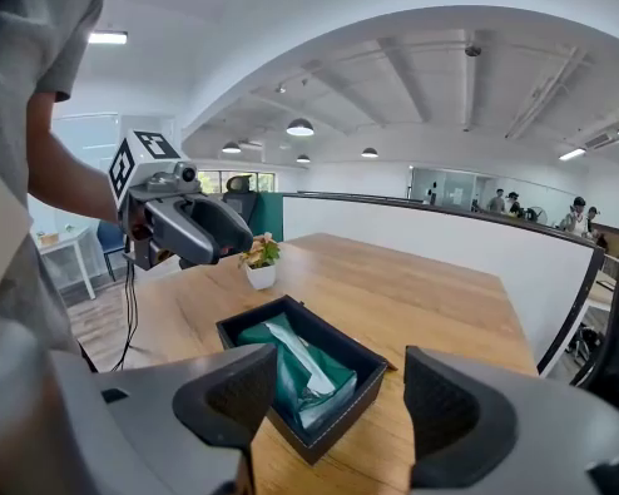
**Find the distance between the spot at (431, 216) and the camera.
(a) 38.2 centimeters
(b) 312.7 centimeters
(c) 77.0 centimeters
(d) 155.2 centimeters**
c

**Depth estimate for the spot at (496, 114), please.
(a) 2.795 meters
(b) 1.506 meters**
a

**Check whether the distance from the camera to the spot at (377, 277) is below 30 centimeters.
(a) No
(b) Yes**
a

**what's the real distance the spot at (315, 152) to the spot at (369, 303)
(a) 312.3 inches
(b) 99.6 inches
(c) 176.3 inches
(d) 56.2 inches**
a

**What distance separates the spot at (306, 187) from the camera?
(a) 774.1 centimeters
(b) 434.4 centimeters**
a

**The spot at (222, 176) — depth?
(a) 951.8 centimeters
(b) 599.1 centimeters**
b

